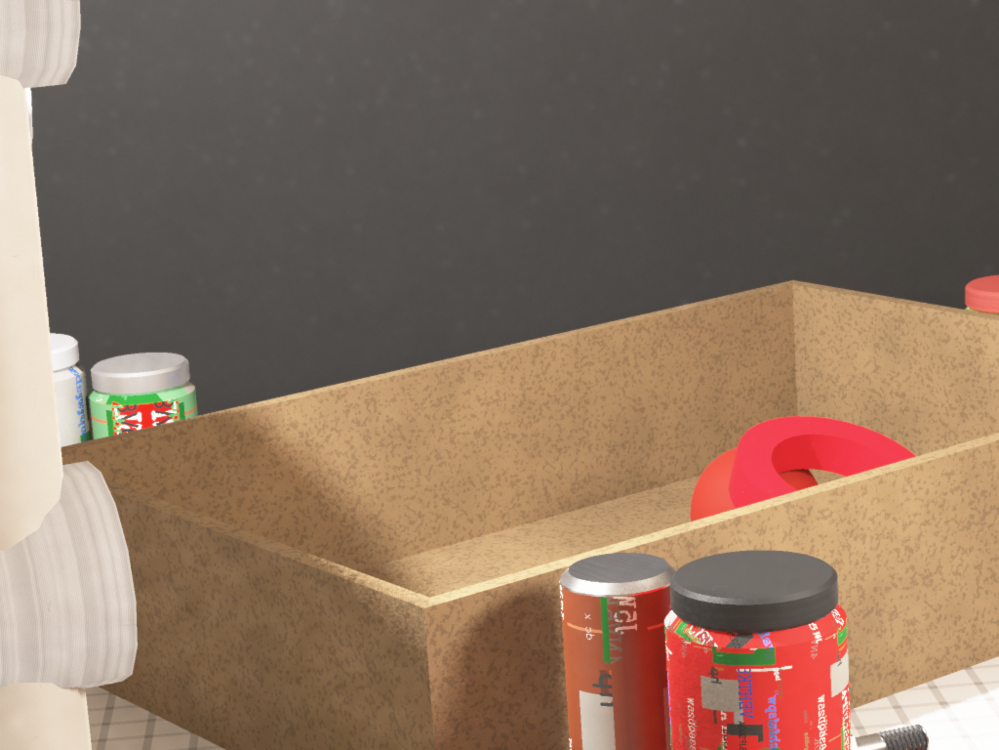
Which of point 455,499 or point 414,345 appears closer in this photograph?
point 455,499

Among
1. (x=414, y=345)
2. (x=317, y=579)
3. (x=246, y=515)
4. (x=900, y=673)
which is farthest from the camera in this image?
(x=414, y=345)

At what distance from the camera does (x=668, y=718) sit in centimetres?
119.2

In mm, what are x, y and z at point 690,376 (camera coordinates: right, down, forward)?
(129, 1, 1802)

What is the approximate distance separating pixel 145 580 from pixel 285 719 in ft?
0.454

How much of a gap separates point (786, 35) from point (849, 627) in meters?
0.758

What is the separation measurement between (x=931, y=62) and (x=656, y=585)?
3.127 feet

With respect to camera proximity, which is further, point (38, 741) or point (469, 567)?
point (469, 567)

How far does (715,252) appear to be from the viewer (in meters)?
2.055

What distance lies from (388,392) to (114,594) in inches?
23.09

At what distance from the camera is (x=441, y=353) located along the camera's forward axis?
6.754ft

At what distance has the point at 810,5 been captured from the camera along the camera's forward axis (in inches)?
79.40

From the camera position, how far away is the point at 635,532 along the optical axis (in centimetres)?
169.9

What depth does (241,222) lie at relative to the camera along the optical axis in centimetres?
202.6

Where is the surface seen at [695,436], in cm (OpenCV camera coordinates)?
(13.3, 4.1, 181.2)

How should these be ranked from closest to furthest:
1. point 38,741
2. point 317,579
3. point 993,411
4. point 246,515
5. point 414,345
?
point 38,741 → point 317,579 → point 246,515 → point 993,411 → point 414,345

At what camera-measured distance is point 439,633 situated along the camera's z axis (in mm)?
1209

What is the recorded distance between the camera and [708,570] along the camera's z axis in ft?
3.780

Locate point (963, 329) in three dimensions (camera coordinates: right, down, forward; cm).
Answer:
(29.9, -2.9, 172.3)

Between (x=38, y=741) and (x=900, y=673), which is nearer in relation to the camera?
(x=38, y=741)

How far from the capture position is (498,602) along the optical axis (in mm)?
1227

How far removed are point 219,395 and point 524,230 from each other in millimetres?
267

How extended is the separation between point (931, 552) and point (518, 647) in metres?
0.271
